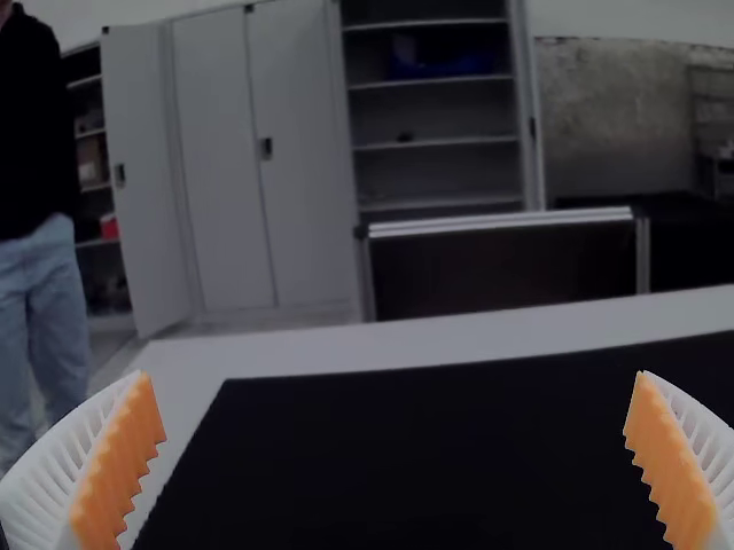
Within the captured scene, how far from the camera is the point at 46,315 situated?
4.646 feet

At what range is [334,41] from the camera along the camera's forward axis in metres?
3.177

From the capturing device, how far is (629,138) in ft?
12.611

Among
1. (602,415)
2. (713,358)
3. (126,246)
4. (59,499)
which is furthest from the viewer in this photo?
(126,246)

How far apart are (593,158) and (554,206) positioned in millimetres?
428

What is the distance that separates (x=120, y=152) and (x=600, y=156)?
294.7 centimetres

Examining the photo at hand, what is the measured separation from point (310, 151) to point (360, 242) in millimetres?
1893

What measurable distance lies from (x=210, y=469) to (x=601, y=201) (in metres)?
3.474

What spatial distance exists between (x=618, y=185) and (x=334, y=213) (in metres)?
1.899

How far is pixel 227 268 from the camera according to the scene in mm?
3626

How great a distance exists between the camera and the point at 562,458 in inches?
23.71

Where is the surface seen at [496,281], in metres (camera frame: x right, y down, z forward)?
(0.254, -0.013, 1.670)

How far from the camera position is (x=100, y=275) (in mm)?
3985

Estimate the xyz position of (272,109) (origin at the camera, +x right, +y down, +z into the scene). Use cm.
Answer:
(-71.2, -98.4, 334.1)

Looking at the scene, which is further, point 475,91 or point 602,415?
point 475,91

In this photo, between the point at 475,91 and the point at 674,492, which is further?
the point at 475,91

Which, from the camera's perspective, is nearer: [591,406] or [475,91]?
[591,406]

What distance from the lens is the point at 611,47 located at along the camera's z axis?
367.1cm

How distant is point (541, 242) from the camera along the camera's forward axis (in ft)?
5.364

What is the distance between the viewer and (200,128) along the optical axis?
3393 mm

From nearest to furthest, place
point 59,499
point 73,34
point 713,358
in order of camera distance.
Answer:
1. point 59,499
2. point 713,358
3. point 73,34

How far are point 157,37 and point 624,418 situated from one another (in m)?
3.407

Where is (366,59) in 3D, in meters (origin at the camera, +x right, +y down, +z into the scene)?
(-0.206, -1.377, 3.615)
